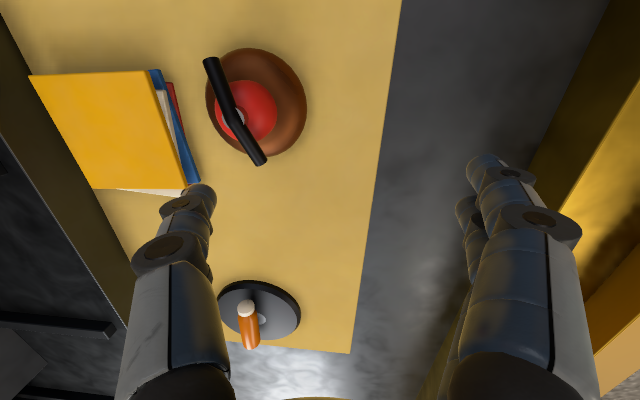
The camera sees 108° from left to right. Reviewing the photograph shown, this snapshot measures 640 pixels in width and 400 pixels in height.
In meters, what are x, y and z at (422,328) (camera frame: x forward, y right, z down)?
(0.432, 0.189, 0.237)

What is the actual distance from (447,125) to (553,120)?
102 mm

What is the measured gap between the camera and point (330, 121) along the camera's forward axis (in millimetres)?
262

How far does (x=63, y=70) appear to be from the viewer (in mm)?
261

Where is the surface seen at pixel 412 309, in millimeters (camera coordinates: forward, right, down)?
(409, 161, 191)

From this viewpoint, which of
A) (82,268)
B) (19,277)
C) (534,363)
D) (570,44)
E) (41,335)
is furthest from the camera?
(41,335)

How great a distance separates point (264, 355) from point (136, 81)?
0.558 metres

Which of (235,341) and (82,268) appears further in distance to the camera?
(235,341)

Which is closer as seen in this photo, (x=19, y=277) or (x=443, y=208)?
(x=443, y=208)

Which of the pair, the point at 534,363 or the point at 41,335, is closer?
the point at 534,363

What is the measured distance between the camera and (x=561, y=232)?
0.060 metres

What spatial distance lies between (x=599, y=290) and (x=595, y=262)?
1.75 inches

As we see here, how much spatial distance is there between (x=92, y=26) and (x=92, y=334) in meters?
0.460

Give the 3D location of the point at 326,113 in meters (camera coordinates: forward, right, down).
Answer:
(0.258, 0.007, -0.095)

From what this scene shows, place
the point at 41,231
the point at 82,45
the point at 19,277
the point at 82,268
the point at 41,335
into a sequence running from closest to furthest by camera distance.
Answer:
the point at 82,45 → the point at 41,231 → the point at 82,268 → the point at 19,277 → the point at 41,335

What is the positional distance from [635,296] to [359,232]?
11.21 inches

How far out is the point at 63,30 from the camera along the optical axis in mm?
241

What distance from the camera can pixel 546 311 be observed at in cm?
4.2

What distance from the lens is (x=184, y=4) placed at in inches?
8.71

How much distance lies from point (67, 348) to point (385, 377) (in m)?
0.665

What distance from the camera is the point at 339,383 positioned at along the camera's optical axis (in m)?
0.562

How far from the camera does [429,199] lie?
0.302 meters

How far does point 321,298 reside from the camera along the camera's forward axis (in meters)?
0.410
